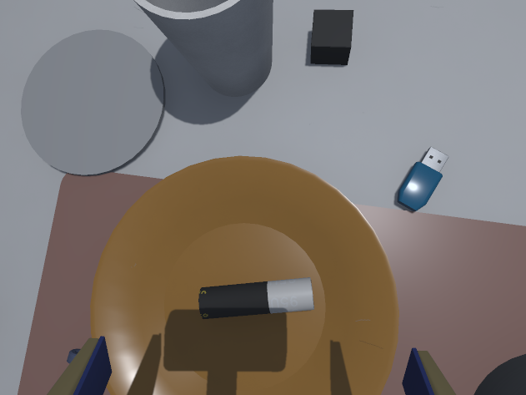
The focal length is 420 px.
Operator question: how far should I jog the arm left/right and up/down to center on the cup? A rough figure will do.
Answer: left: 2 centimetres and up: 8 centimetres
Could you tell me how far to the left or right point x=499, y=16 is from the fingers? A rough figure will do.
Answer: right: 15 centimetres
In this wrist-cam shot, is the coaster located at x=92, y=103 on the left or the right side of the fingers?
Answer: left
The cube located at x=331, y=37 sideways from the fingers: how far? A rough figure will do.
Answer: right: 4 centimetres
